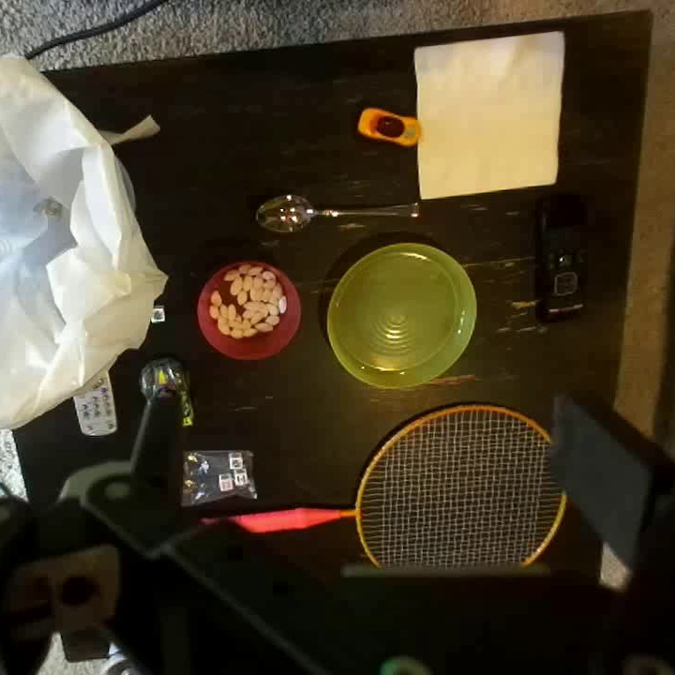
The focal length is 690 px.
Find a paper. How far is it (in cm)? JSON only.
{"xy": [487, 106], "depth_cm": 77.9}
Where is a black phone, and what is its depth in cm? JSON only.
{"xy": [562, 209], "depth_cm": 81.3}
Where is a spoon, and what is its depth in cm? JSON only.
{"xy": [287, 212], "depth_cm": 81.0}
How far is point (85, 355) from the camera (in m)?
0.57
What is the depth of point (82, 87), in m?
0.76
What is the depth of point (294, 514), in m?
0.94
